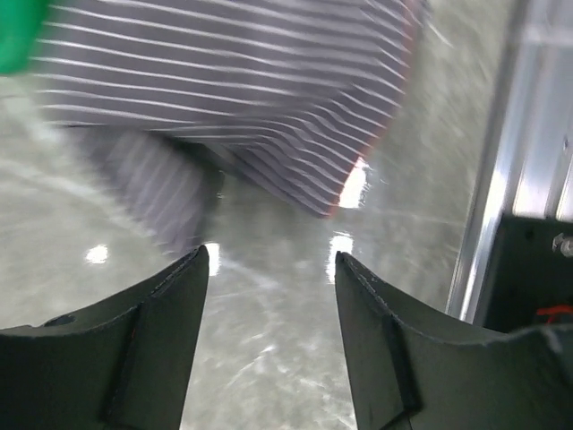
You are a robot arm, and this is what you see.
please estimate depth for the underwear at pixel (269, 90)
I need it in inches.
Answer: 6.1
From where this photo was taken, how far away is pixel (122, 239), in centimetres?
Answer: 22.0
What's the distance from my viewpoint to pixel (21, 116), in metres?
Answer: 0.202
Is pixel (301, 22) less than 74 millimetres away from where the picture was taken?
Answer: no
